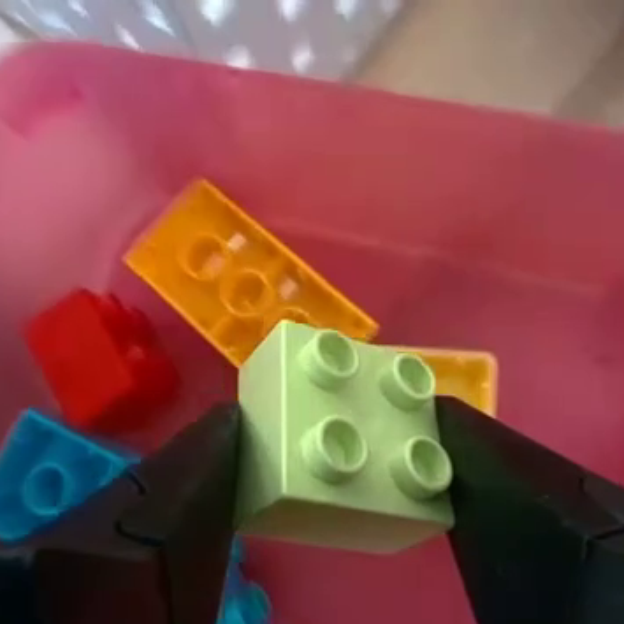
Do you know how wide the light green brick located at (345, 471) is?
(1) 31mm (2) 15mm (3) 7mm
1
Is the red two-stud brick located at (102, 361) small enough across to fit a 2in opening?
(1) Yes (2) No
1
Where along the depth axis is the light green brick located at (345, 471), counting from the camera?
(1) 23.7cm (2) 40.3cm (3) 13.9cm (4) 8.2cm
4
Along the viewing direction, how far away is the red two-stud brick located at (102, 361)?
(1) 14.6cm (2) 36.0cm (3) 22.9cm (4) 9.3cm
1
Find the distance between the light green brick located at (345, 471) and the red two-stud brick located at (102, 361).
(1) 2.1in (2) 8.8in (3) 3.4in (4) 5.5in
3
